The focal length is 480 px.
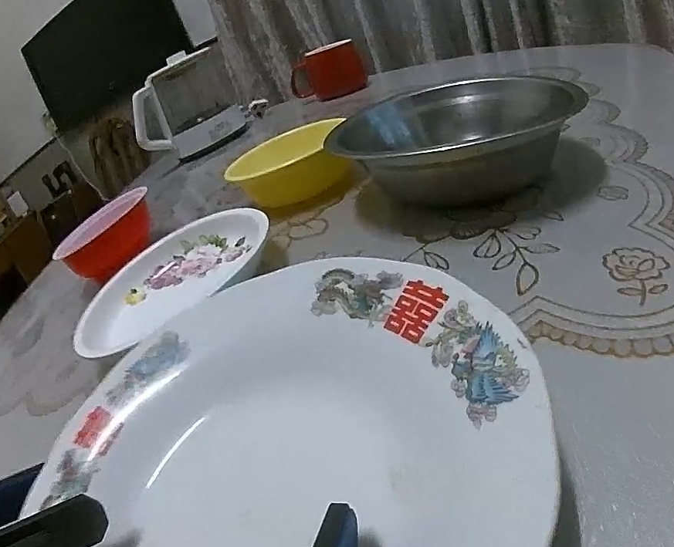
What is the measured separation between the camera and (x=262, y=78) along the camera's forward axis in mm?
1935

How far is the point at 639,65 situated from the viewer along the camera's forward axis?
51.1 cm

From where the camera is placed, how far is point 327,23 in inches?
69.24

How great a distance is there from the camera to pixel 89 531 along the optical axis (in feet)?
0.442

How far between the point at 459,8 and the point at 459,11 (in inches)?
0.53

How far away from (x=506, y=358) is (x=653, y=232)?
0.508 ft

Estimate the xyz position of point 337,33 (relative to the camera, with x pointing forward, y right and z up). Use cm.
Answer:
(178.7, -4.1, 100.0)

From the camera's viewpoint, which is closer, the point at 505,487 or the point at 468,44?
the point at 505,487

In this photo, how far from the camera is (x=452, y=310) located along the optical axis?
0.149 m

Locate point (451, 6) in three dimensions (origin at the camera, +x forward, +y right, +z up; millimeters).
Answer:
(1609, 376, 1069)

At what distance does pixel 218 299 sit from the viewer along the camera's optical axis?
0.216 m

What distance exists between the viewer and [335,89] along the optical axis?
28.91 inches

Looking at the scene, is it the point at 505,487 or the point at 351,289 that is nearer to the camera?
the point at 505,487

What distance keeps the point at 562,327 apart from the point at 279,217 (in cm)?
25.2

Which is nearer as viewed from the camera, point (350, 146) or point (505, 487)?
point (505, 487)

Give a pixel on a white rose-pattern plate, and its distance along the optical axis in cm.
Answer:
(177, 277), 34.9 cm

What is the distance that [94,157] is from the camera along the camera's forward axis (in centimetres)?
234.8

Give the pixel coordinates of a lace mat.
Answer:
(624, 269)

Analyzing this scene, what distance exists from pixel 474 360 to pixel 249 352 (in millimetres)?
101
